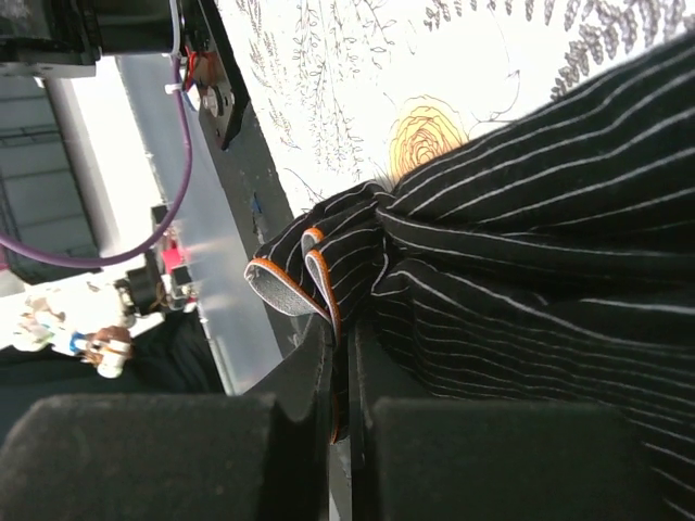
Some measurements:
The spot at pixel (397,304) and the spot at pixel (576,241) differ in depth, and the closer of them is the spot at pixel (576,241).
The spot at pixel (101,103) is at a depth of 208.5 cm.
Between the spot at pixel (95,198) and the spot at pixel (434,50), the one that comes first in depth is the spot at pixel (434,50).
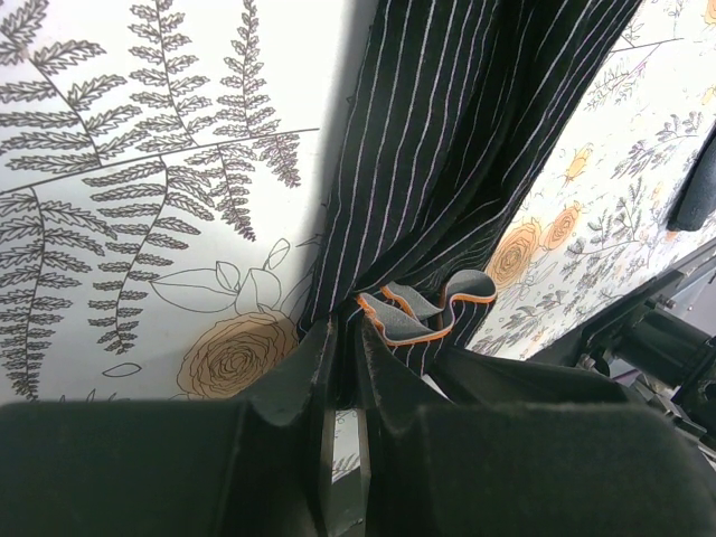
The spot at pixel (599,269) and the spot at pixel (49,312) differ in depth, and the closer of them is the spot at pixel (49,312).
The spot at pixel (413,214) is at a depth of 13.9 cm.
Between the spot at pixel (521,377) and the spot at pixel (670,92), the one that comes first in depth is the spot at pixel (521,377).
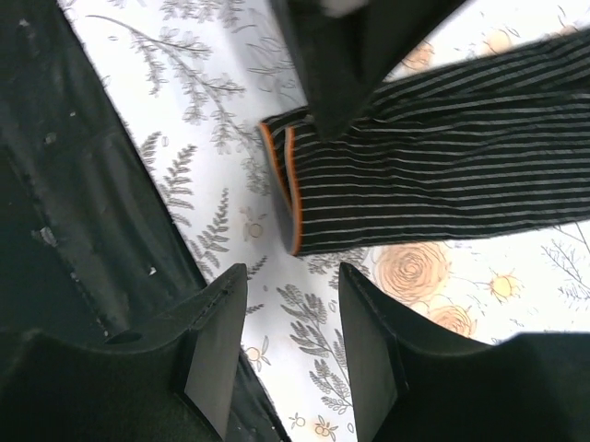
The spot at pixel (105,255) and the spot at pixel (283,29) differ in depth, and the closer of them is the spot at pixel (283,29).
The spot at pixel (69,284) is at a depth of 20.5 cm.
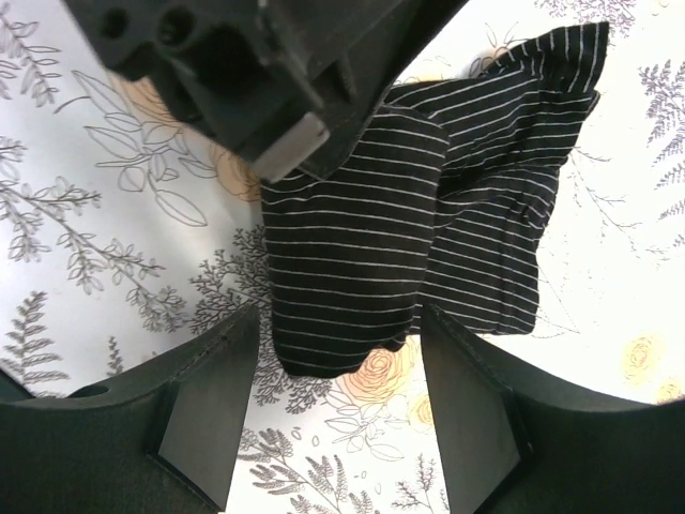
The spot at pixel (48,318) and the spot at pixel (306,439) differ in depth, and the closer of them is the spot at pixel (48,318).
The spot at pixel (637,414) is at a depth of 4.2 cm.
